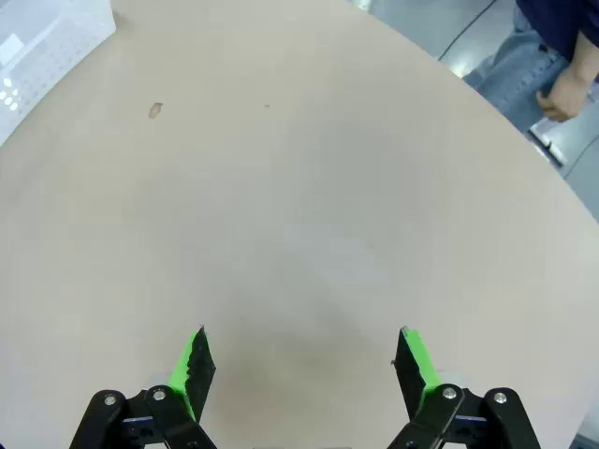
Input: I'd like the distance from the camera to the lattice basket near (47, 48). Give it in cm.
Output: Approx. 20.3 centimeters
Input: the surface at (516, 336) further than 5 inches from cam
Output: Yes
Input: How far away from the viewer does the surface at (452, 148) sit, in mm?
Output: Approx. 295 millimeters
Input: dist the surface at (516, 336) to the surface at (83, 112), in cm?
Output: Approx. 45.5 centimeters
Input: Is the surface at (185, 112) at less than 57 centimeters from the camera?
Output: Yes
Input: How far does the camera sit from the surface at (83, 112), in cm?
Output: Approx. 25.1 centimeters
